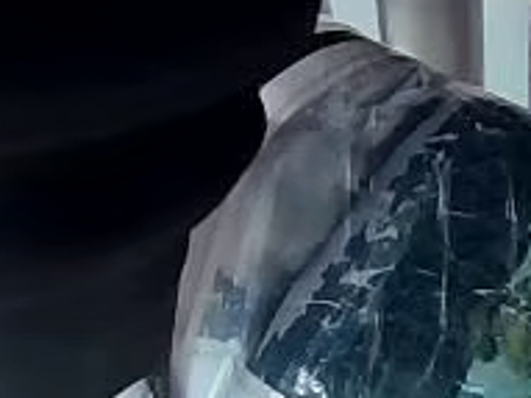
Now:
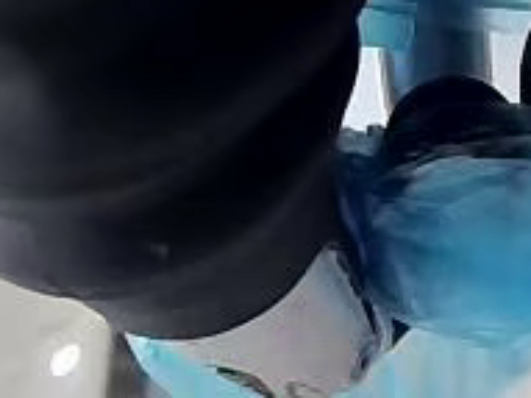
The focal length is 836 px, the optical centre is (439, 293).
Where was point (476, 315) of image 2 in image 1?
moved
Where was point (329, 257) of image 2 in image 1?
on the gripper
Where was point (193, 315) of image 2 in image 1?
on the gripper
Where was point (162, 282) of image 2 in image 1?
on the gripper
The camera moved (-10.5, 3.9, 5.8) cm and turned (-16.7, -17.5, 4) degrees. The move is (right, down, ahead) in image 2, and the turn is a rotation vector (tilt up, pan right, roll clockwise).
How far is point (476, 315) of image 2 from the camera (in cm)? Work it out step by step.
Same point in image 1: it moved, so can't triangulate
Depth by eye ≈ 10.3 cm
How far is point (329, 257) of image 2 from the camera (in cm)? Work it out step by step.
Same point in image 1: it moves with the camera, so can't triangulate
Depth by eye ≈ 8.7 cm
